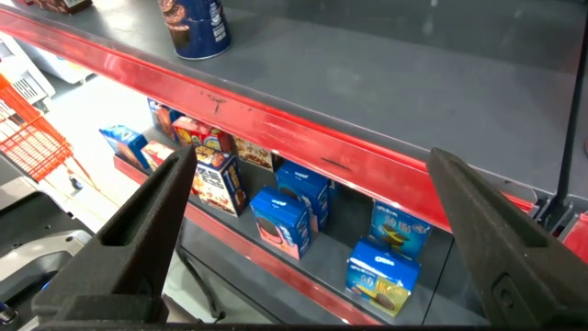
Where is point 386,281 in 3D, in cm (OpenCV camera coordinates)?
(13.3, 16.5, 42.3)

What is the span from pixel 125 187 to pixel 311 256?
1.439 meters

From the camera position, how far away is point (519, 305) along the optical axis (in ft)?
0.239

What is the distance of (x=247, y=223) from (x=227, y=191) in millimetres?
92

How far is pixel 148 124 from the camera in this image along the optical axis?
94.9 centimetres

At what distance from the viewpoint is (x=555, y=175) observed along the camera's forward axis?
0.614ft

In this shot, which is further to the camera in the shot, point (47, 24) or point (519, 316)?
point (47, 24)

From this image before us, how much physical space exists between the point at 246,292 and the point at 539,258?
112.2cm

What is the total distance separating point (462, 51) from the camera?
283mm

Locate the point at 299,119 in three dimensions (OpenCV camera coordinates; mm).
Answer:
(5, -39, 254)

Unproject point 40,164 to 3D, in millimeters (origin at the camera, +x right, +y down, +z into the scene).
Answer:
(-1064, -7, 1256)

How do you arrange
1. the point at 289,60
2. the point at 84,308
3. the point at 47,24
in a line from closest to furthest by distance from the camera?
1. the point at 84,308
2. the point at 289,60
3. the point at 47,24

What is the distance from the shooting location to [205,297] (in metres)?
1.248

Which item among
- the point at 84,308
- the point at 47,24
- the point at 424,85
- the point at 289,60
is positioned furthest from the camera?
the point at 47,24

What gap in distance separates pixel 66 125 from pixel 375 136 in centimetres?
244.5

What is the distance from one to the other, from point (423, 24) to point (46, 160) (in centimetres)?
153.7

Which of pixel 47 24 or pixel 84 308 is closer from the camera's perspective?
pixel 84 308

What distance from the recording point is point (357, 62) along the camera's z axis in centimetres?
29.5

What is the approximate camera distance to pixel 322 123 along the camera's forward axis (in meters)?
0.253

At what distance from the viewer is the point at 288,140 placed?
0.879 ft

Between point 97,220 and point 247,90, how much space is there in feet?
5.279

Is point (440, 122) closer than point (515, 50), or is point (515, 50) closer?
point (440, 122)

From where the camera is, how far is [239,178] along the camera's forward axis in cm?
62.9
